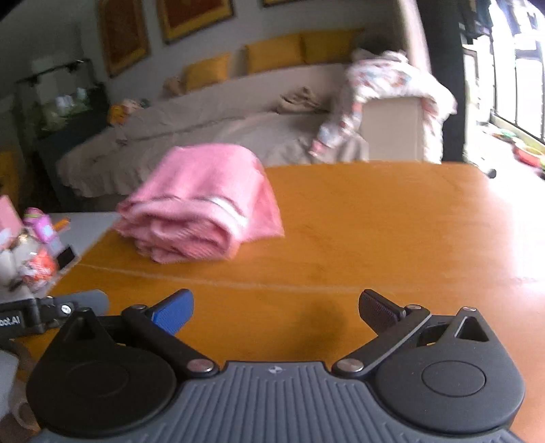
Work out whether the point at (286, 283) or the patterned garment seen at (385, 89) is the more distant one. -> the patterned garment seen at (385, 89)
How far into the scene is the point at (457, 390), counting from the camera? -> 4.0 centimeters
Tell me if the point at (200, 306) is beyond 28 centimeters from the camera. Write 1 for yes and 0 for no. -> 0
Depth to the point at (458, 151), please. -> 106.8 centimeters
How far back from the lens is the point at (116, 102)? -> 199.4 centimeters
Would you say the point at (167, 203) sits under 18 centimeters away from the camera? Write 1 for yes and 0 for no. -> 0
